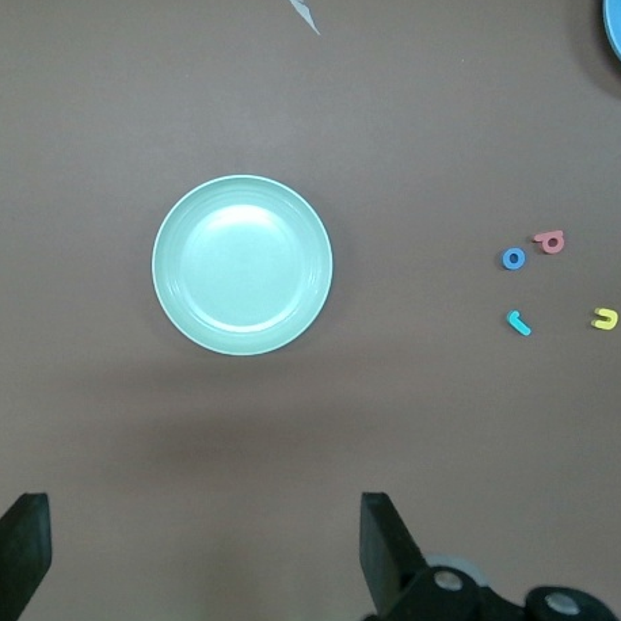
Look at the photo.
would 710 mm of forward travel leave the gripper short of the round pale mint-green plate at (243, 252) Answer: no
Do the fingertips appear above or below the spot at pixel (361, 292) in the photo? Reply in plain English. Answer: The fingertips appear below the spot at pixel (361, 292) in the photo.
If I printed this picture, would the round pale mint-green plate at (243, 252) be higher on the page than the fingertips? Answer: Yes.
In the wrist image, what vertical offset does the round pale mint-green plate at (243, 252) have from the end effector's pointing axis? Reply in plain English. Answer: Target offset 84 mm up.
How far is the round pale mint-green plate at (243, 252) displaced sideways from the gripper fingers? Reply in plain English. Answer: Best guess: 13 mm right.
